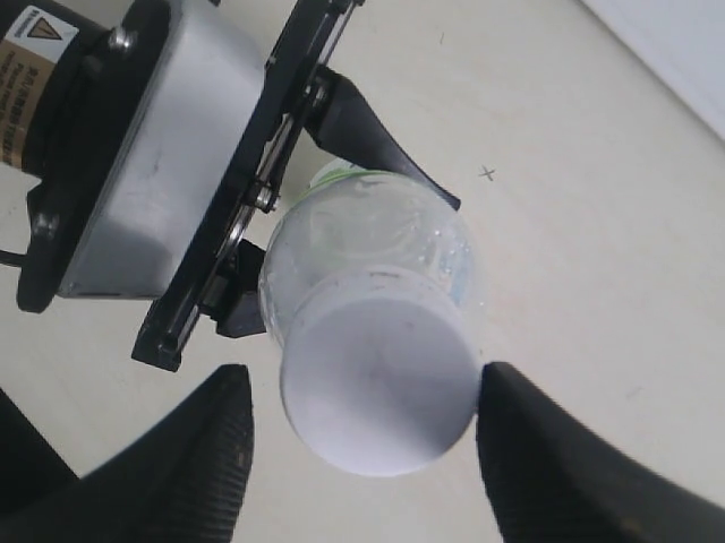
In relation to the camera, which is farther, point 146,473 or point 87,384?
point 87,384

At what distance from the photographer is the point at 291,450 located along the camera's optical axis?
348 mm

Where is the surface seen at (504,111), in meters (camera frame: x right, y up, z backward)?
(0.083, 0.081, -0.326)

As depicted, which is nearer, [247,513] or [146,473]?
[146,473]

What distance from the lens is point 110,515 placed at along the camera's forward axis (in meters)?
0.07

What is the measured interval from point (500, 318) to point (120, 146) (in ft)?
0.85

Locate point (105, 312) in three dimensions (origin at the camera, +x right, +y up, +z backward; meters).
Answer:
(-0.161, -0.040, -0.355)

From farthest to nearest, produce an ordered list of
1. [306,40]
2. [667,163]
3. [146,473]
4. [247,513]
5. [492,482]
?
[247,513] → [667,163] → [306,40] → [492,482] → [146,473]

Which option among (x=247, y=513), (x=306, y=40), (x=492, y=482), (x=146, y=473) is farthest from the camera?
(x=247, y=513)

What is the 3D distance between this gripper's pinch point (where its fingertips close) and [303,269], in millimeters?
44

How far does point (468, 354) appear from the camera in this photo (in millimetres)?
109

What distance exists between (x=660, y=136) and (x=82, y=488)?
0.34 metres

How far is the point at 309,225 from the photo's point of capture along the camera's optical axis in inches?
6.20

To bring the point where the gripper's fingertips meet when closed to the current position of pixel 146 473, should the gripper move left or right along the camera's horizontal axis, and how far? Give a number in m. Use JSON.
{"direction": "left", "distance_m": 0.031}

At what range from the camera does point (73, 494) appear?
0.234ft

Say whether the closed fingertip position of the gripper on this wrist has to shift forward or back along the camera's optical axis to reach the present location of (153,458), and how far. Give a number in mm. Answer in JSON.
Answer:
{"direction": "back", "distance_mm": 40}

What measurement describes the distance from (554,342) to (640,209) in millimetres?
90

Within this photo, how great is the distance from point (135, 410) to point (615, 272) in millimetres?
305

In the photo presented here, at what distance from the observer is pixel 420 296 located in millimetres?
110

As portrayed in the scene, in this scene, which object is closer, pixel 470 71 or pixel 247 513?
pixel 470 71

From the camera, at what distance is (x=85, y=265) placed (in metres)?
0.13

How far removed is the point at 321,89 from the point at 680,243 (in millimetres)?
237

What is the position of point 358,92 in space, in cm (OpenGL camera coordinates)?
(-0.1, 5.5, -19.7)

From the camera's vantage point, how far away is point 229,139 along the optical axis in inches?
5.09

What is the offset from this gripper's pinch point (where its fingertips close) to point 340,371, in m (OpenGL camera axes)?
(-0.006, 0.010, 0.012)

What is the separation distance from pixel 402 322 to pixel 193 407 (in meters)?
0.04

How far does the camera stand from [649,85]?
1.044 feet
